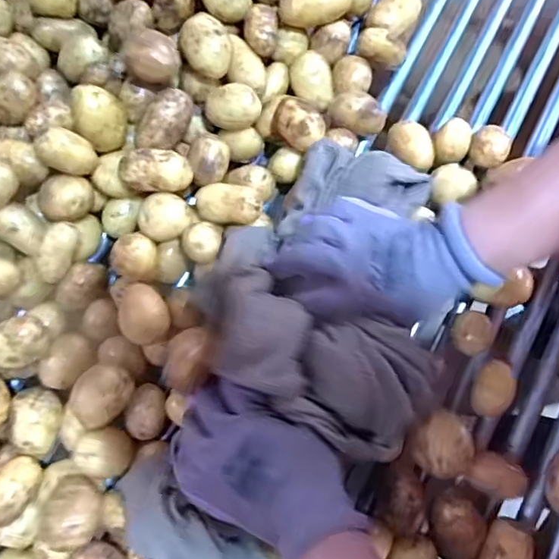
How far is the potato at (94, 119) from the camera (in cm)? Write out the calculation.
Edges: (98, 86), (98, 152)
True size ≈ 5.3 cm
Apparent size = 152 − 86 = 66 px
Focal length ≈ 540 px
Distance = focal length × true size / apparent size = 540 × 5.3 / 66 = 43.4 cm
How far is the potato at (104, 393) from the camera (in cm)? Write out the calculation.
Edges: (75, 417), (127, 371)
True size ≈ 5.4 cm
Apparent size = √((127 − 75)² + (417 − 371)²) = 69 px
Distance = focal length × true size / apparent size = 540 × 5.4 / 69 = 42.3 cm
